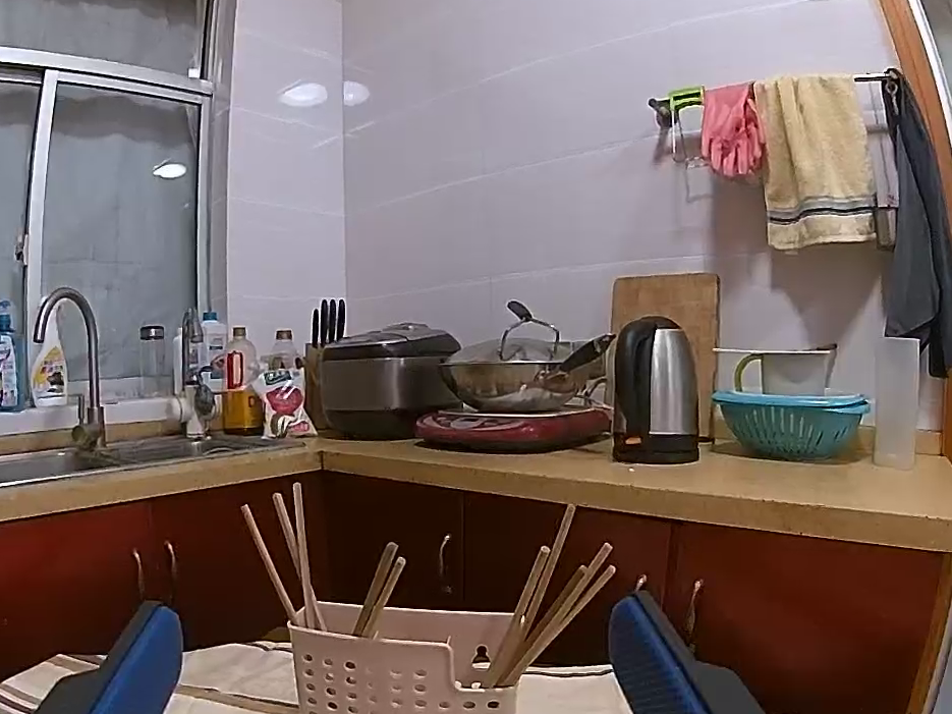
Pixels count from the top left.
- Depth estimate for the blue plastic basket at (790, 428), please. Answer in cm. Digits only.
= 87.4
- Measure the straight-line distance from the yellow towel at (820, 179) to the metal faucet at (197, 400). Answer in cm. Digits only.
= 149.0
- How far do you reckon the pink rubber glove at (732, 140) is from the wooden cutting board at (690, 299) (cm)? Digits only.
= 35.9
